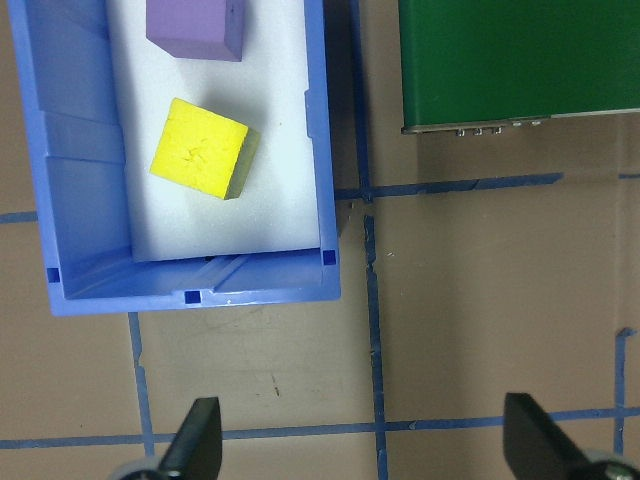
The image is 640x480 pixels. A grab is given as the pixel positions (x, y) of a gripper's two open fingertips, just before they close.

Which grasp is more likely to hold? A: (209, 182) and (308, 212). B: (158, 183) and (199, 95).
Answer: B

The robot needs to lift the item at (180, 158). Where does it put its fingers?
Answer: [[159, 133], [257, 170]]

